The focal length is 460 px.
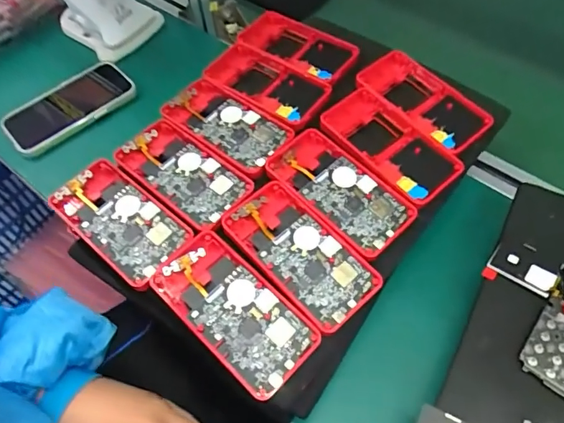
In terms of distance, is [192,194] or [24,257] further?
[24,257]

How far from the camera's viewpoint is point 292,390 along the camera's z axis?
325 millimetres

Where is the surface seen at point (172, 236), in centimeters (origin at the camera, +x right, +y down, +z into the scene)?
(-8.6, 2.0, 35.8)

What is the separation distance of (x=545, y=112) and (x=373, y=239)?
327 millimetres

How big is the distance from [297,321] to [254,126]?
18.5 cm

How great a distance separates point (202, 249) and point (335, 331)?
0.386 feet

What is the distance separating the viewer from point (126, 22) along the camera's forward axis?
1.915ft

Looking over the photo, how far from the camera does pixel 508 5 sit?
73.1 cm

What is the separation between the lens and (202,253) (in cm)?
35.0

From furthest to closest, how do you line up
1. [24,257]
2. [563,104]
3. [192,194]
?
[24,257]
[563,104]
[192,194]

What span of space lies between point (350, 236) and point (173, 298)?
0.464 ft

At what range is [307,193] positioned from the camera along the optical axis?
1.227ft

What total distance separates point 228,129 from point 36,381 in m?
0.251

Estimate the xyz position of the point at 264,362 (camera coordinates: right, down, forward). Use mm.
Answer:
(-12, 102, 309)

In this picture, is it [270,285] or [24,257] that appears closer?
[270,285]

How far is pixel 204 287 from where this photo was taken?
1.094 ft

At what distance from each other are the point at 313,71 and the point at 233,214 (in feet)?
0.620

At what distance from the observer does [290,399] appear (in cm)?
32.6

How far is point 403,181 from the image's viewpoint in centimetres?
38.6

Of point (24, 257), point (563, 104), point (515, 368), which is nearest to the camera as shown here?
point (515, 368)

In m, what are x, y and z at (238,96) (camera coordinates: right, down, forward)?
(-0.041, -0.109, 0.431)

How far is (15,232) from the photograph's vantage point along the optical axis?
3.508ft
